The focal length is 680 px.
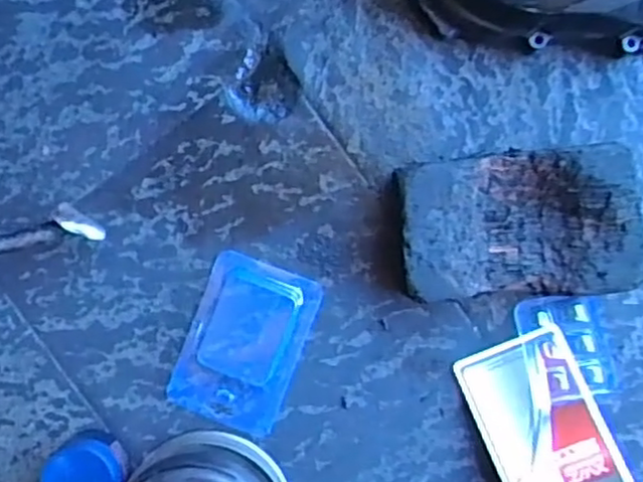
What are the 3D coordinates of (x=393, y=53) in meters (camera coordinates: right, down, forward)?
(0.057, -0.148, 0.544)

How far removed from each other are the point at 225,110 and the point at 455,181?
0.192 metres

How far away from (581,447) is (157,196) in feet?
1.271

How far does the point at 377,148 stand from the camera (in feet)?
1.798

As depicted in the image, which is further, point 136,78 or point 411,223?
point 136,78

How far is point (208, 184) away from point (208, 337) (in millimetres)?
125

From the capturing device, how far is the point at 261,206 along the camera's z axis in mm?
553

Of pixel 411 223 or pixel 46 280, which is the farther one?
pixel 46 280

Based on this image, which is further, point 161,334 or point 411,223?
point 161,334

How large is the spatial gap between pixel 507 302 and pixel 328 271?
145mm

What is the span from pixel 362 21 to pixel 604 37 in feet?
0.603

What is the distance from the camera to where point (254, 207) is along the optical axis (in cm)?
55.3

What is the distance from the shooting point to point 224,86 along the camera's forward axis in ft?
1.801

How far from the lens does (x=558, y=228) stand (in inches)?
20.25

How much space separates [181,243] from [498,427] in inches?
11.50

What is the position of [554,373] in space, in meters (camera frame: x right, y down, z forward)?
(0.183, 0.104, 0.542)

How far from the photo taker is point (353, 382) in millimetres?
562

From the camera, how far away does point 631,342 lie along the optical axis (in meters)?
0.555

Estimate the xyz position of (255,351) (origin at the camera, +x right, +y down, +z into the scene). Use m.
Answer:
(-0.054, 0.090, 0.555)

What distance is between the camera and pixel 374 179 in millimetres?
551

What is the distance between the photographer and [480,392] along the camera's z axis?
55.0 cm
